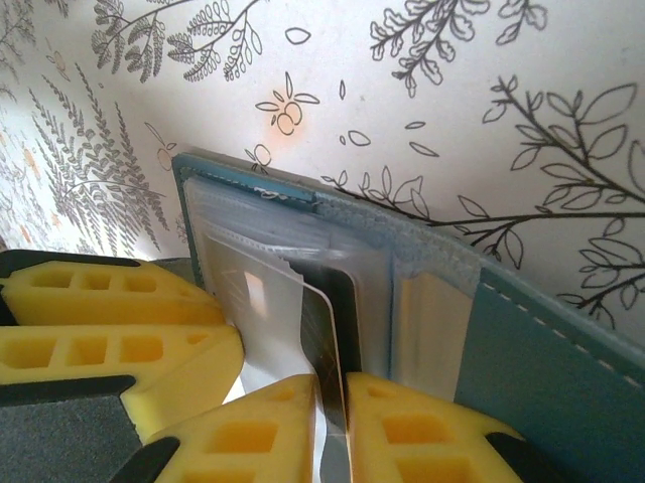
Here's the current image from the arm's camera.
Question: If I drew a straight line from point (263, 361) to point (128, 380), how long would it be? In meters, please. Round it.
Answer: 0.04

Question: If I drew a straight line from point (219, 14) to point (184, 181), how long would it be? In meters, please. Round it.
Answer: 0.05

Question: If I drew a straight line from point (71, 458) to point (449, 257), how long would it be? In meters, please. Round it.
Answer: 0.09

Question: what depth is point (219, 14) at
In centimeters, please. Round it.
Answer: 9

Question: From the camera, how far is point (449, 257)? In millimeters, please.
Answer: 71

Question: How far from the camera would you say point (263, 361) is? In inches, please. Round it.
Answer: 5

